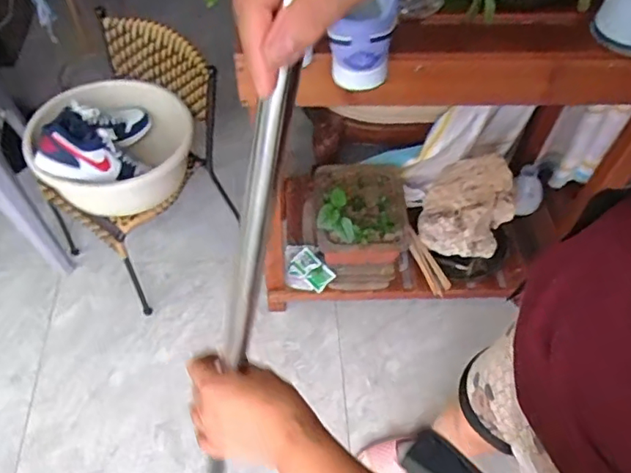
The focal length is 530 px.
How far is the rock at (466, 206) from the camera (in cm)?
132.7
